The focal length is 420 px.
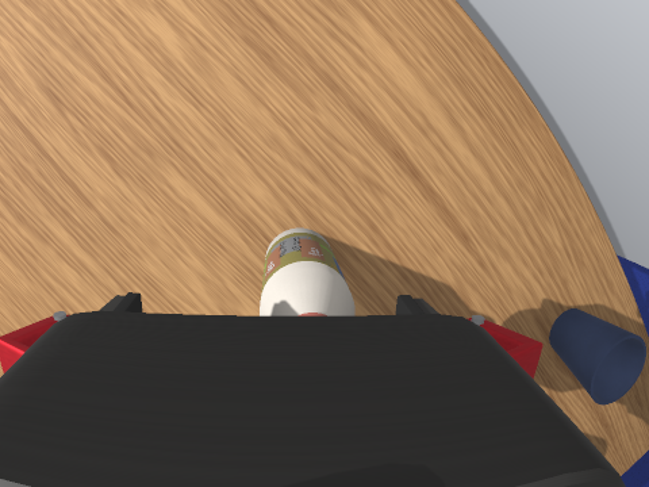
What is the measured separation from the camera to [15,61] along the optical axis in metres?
0.26

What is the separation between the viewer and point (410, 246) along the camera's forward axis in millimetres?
332

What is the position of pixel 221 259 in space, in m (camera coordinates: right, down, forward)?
(-0.079, 0.012, 0.319)

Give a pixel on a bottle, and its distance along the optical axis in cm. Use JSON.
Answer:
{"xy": [303, 277], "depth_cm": 21.7}

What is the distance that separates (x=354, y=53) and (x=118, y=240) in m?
0.23

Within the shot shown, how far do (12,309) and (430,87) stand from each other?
16.01 inches

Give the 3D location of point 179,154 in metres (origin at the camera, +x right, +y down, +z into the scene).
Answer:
(-0.107, -0.066, 0.296)

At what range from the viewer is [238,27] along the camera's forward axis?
0.911 ft

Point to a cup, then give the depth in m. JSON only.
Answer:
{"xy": [590, 348], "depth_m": 0.303}

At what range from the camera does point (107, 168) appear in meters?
0.29

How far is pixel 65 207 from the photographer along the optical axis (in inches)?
11.62

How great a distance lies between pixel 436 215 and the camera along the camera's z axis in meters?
0.33

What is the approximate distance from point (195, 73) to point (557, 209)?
32.0 centimetres

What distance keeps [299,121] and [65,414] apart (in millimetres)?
275

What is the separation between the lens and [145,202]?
0.30 metres

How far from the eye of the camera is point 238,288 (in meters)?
0.33
